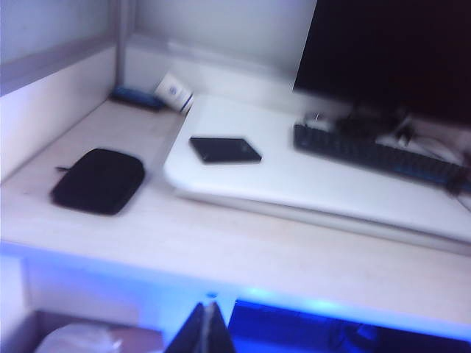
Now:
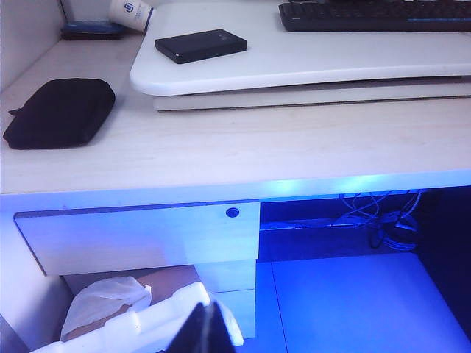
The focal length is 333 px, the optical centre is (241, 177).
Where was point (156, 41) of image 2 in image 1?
[191, 139]
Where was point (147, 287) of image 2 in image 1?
[116, 343]
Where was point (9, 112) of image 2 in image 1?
[56, 168]
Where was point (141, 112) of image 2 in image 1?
[162, 193]
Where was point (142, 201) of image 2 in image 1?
[146, 279]
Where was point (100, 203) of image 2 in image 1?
[112, 272]
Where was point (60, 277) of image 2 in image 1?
[36, 312]
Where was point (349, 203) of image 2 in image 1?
hidden
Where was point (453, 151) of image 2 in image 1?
[405, 297]
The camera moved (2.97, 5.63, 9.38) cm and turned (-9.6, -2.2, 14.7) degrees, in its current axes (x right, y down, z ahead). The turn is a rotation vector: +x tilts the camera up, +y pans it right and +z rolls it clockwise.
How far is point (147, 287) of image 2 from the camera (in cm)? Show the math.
Match in image 1: (116, 343)
Lens distortion: small
Corrected for the turn = (116, 343) rotated by (9.6, 2.2, -14.7) degrees = (174, 299)
Shift in x = 174 - 147 = 27 px
Pixels from centre = 174 - 241 = -67 px
Depth = (focal length × move right - pixels from centre × move ahead) / shift = (333 × 2.97 - (-67) × 9.38) / 27 = (989.01 - (-628.46)) / 27 = 1617.47 / 27 = 59.9 cm
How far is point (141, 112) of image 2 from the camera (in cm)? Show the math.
Match in image 1: (162, 193)
Lens distortion: small
Corrected for the turn = (162, 193) rotated by (9.6, 2.2, -14.7) degrees = (175, 156)
Shift in y = 156 - 112 = 44 px
Pixels from centre = 156 - 177 = -21 px
Depth = (focal length × move down - pixels from centre × move ahead) / shift = (333 × 5.63 - (-21) × 9.38) / 44 = (1874.79 - (-196.98)) / 44 = 2071.77 / 44 = 47.1 cm
